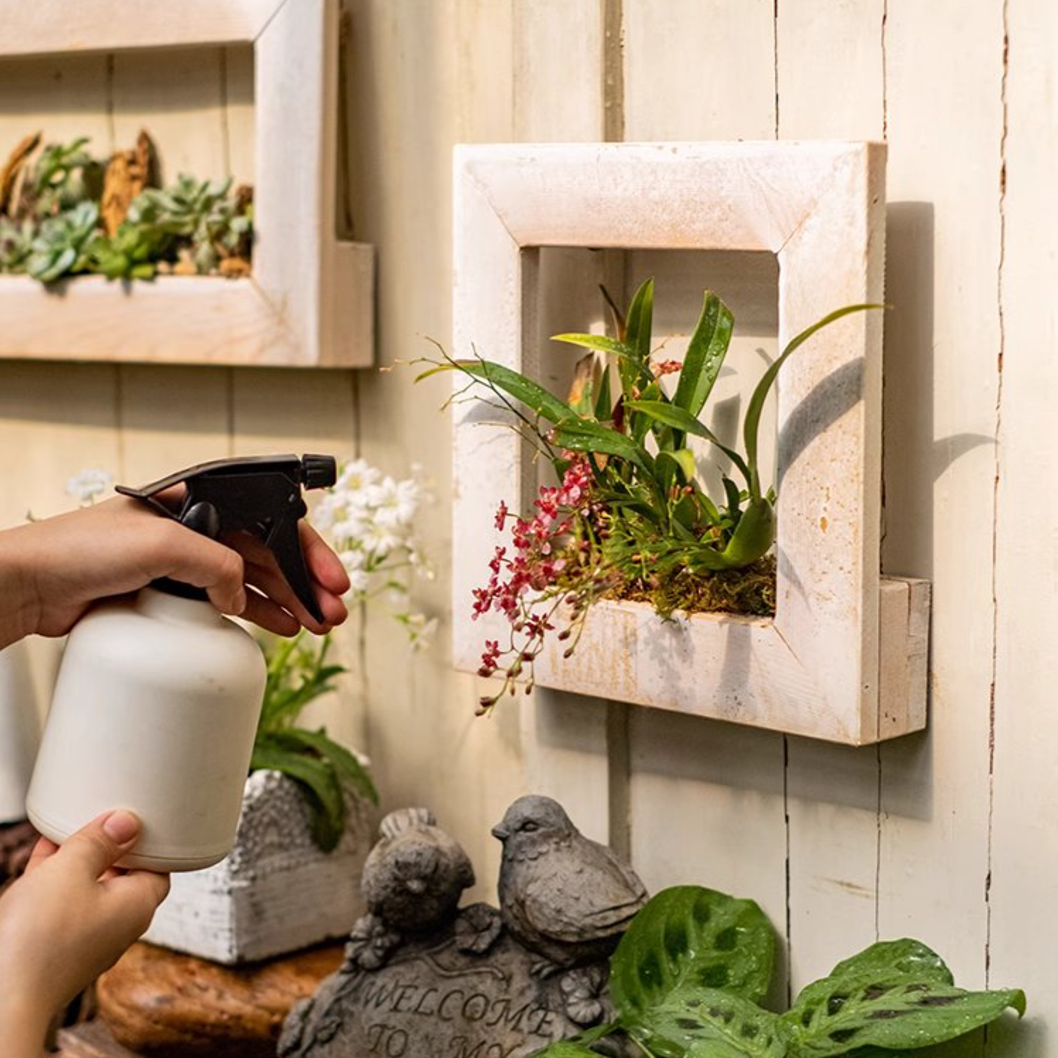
Q1. Check whether the distance from the camera to the textured stone pot is below 2.9 metres.
A1. Yes

Q2. Depth estimate for the white spray bottle at x=173, y=682, please. Answer in a sentence.
A2. The white spray bottle at x=173, y=682 has a depth from the camera of 1.12 metres.

Q3. What's the depth to the bird figurine at x=562, y=887? Answer in a sentence.
A3. The bird figurine at x=562, y=887 sits 1.30 metres from the camera.

Q4. Estimate the distance between the camera and the driftwood piece at x=126, y=181. Answer in a sentence.
A4. The camera is separated from the driftwood piece at x=126, y=181 by 1.63 metres.

Q5. Is the stone garden ornament less than 2 metres from the camera?
A5. Yes

Q6. For this image, determine the depth of the second wooden frame planter at x=822, y=423. Answer in a sentence.
A6. From where the picture was taken, the second wooden frame planter at x=822, y=423 is about 1.24 metres away.

Q7. Give me the direct distance from the second wooden frame planter at x=822, y=423 to the driftwood piece at x=126, y=181. Answer in a sentence.
A7. The second wooden frame planter at x=822, y=423 and the driftwood piece at x=126, y=181 are 0.58 metres apart.

